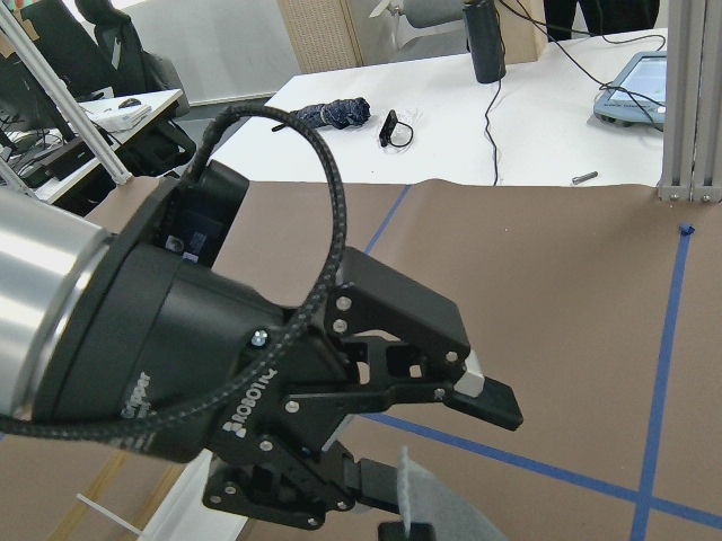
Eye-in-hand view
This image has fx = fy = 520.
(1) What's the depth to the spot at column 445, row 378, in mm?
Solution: 222 mm
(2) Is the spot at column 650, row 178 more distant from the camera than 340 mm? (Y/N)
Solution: Y
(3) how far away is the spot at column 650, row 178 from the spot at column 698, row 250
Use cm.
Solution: 29.4 cm
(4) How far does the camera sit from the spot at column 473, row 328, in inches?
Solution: 24.0 in
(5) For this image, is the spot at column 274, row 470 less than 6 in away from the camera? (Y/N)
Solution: N
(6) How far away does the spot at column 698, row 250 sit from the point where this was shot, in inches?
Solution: 22.6 in
